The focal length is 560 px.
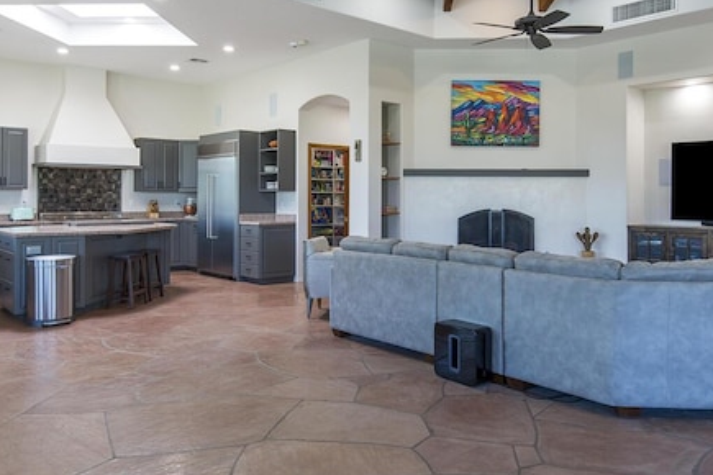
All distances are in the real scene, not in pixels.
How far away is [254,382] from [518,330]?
1830 mm

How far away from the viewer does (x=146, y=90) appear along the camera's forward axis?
385 inches

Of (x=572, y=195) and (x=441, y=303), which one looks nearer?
(x=441, y=303)

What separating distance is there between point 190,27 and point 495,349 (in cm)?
539

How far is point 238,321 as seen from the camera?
5794mm

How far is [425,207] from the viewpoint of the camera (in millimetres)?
7895

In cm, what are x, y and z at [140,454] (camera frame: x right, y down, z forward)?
(-107, 107, 289)

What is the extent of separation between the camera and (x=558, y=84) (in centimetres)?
764

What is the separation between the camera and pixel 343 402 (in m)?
3.55

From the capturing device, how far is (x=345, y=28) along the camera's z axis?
6822 mm

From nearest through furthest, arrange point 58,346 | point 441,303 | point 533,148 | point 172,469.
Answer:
point 172,469 < point 441,303 < point 58,346 < point 533,148

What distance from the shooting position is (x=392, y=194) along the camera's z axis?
26.1ft

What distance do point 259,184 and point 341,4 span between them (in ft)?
10.6

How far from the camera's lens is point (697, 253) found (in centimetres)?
648

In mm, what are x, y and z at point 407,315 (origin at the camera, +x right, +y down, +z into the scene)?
(406, 606, 4399)

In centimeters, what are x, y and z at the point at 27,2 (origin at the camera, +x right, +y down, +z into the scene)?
(-350, -251, 606)

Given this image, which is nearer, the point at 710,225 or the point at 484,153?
the point at 710,225

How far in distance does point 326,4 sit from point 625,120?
4138mm

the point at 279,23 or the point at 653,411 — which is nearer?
the point at 653,411

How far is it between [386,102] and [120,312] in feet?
13.8

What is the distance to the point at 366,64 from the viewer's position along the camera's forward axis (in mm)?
7289

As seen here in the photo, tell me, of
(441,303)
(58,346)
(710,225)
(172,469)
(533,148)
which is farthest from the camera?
(533,148)

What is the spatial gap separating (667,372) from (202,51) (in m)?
7.06
